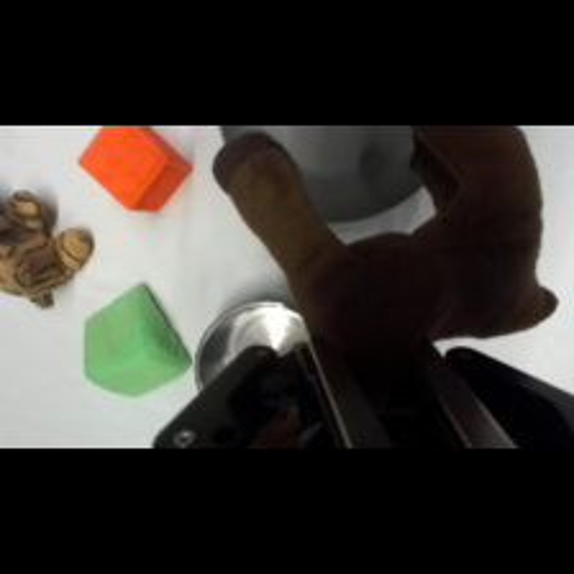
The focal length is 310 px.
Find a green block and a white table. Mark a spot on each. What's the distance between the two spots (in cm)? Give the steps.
Green block: at (134, 347), depth: about 27.8 cm
White table: at (219, 249), depth: about 30.5 cm
Offset in the image plane: about 11.5 cm
Depth offset = 30.5 - 27.8 = 2.7 cm
Total distance = sqrt(offset in the image plane^2 + depth offset^2) = sqrt(11.5^2 + 2.7^2) = 11.8 cm
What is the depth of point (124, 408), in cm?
34.9
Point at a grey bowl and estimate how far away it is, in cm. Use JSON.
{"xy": [339, 167], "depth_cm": 27.6}
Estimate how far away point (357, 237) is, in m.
0.293
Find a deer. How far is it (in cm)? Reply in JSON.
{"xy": [398, 270], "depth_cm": 10.9}
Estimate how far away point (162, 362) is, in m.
0.294
